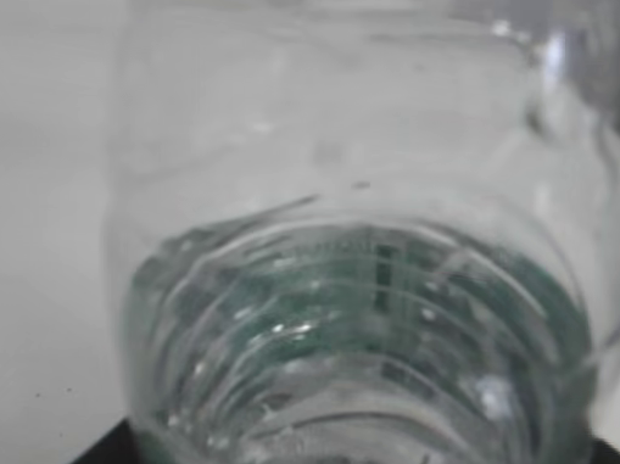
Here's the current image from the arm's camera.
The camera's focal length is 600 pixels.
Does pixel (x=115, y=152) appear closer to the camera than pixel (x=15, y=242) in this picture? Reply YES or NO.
NO
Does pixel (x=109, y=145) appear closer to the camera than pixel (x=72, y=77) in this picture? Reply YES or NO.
YES
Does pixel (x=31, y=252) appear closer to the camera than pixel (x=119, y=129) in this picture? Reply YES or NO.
YES
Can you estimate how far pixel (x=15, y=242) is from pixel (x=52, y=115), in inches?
4.9 inches
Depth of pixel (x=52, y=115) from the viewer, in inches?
13.3 inches
